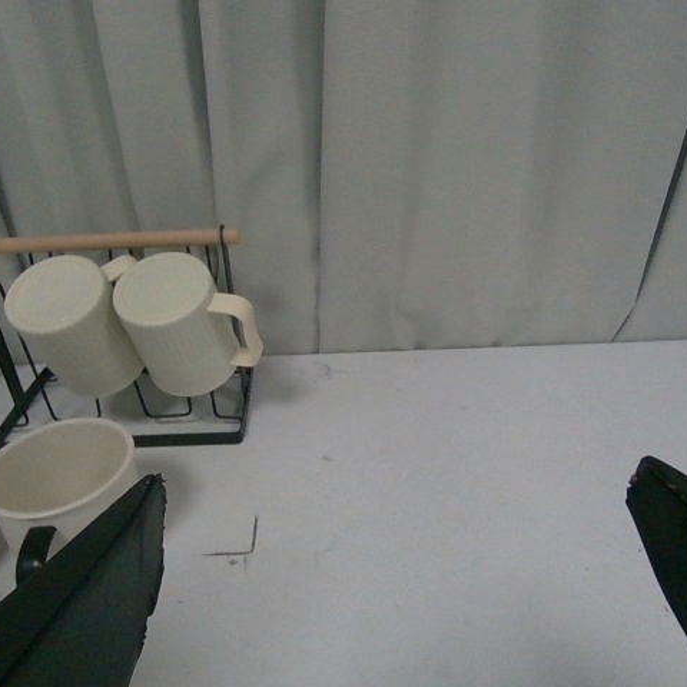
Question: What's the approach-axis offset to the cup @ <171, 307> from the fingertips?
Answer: 0.298 m

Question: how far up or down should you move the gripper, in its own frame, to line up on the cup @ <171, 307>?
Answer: 0.110 m down

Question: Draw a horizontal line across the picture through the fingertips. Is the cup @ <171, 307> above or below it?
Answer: above

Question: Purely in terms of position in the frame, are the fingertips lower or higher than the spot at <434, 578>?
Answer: higher

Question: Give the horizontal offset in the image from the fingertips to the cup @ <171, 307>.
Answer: 0.123 m left

